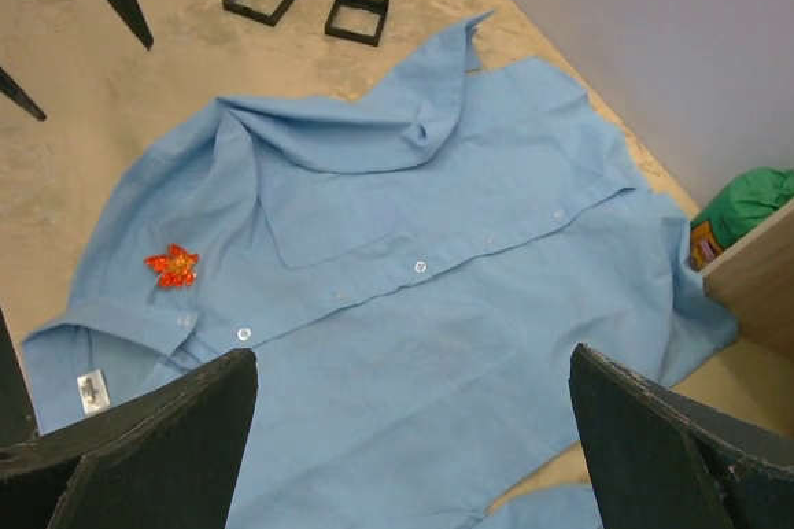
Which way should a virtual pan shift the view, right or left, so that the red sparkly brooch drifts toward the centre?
left

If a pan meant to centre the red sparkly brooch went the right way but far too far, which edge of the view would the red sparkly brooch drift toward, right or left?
right

